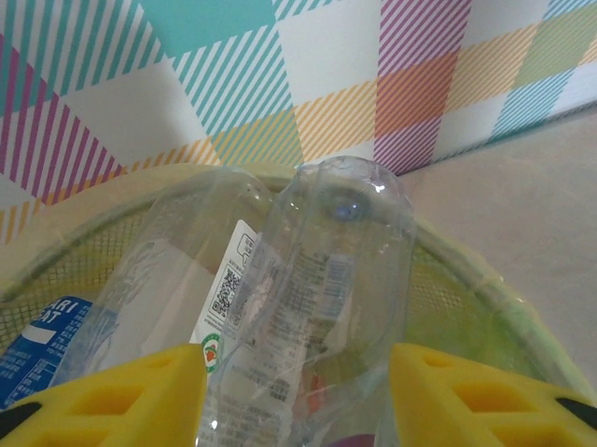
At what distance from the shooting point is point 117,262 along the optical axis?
0.196m

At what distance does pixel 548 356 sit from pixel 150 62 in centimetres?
29.7

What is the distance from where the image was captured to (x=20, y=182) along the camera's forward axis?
327 mm

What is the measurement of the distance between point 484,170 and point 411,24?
0.796ft

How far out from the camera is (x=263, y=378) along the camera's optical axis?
0.438ft

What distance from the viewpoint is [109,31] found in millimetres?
247

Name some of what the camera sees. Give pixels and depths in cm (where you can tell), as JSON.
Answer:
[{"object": "white-labelled bottle", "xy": [187, 279], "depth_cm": 12.3}, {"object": "clear plastic bottle", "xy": [336, 261]}, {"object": "bin", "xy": [485, 289], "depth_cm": 13.6}]

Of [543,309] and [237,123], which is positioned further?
[543,309]

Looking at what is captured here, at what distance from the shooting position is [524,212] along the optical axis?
44.4cm

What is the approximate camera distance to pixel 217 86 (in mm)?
309

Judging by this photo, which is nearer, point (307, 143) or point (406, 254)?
point (406, 254)

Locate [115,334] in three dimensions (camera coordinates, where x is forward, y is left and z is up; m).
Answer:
(0.118, 0.058, -0.036)

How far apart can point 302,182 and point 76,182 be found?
0.915 ft

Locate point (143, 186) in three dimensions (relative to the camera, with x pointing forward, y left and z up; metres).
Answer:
(0.180, 0.074, 0.019)

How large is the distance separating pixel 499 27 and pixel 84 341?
423 mm

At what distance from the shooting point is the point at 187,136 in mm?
344

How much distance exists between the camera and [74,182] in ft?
1.140

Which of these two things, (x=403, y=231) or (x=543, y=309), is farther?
(x=543, y=309)
